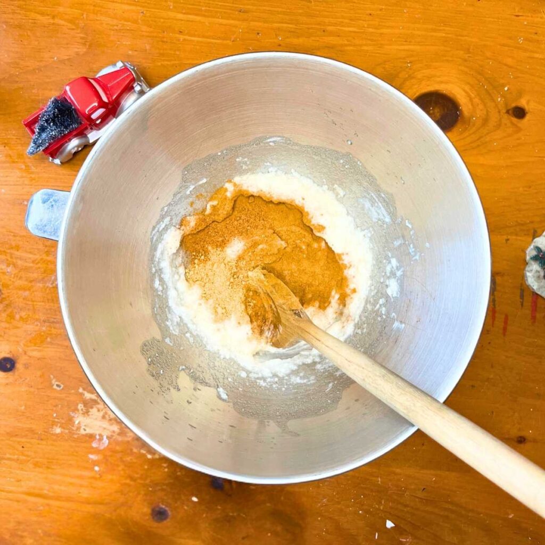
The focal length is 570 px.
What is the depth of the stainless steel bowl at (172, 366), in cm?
29.3
